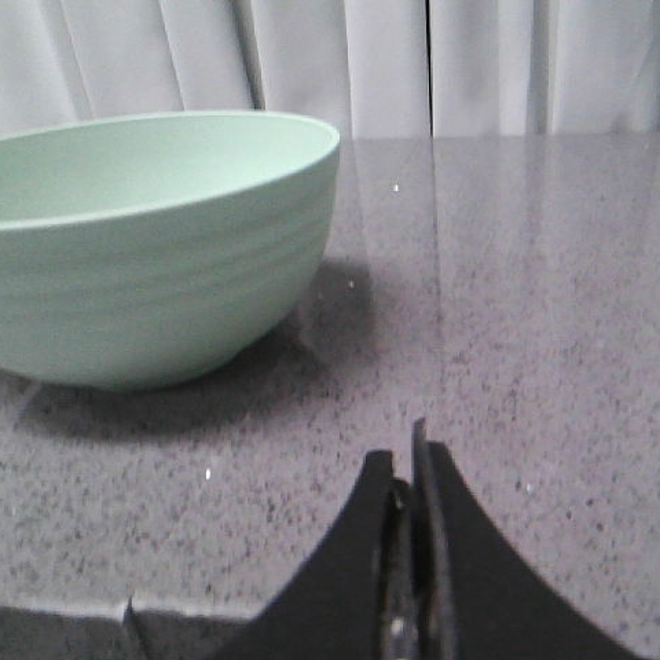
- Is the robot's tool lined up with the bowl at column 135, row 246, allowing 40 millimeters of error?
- no
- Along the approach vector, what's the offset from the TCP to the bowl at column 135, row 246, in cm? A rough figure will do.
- 12 centimeters along the approach axis.
